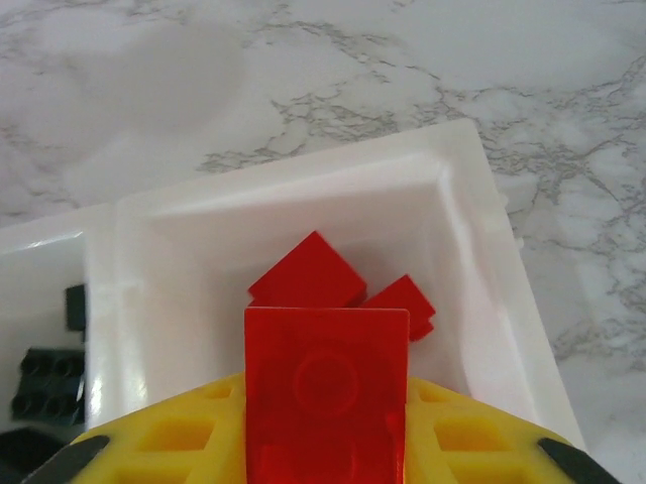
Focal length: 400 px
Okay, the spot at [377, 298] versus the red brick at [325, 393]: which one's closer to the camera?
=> The red brick at [325, 393]
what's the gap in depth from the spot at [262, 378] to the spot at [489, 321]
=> 0.043 m
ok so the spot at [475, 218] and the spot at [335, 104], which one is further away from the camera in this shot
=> The spot at [335, 104]
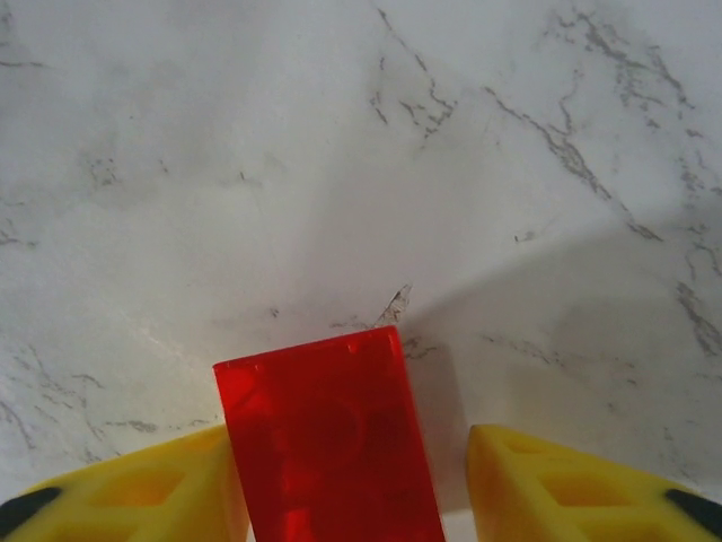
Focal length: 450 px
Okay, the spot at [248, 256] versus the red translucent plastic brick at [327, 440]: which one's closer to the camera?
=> The red translucent plastic brick at [327, 440]
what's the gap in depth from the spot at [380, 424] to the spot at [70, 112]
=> 0.024 m
